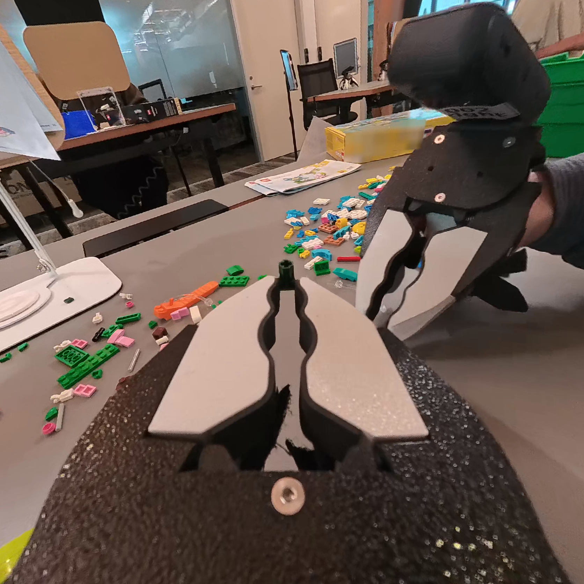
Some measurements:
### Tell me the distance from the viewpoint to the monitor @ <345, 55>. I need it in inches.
129.7

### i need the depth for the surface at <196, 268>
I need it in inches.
14.3

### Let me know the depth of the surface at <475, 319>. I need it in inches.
8.8

